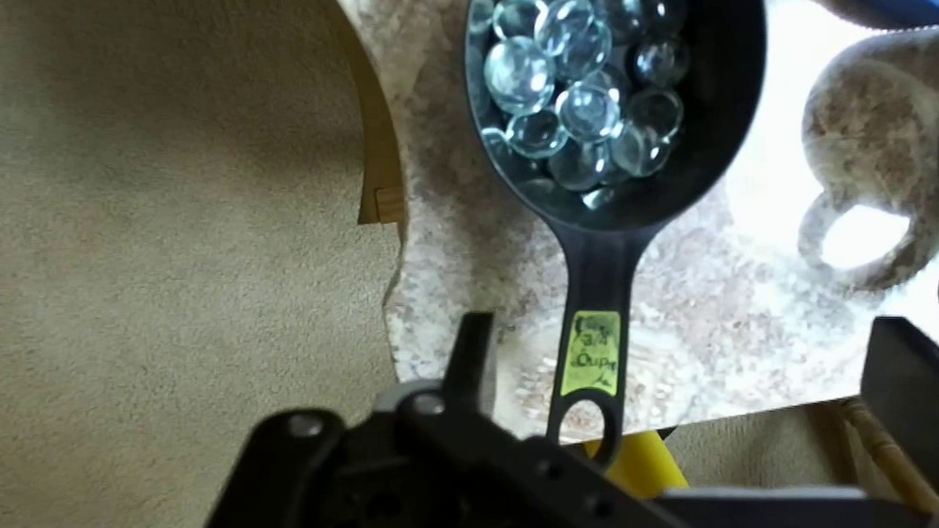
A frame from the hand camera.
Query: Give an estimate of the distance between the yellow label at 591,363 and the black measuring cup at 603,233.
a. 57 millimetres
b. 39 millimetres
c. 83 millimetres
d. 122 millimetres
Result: b
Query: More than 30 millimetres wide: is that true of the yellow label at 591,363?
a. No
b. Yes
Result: a
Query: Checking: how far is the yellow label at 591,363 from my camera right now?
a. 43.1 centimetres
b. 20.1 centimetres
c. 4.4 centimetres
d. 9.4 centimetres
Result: b
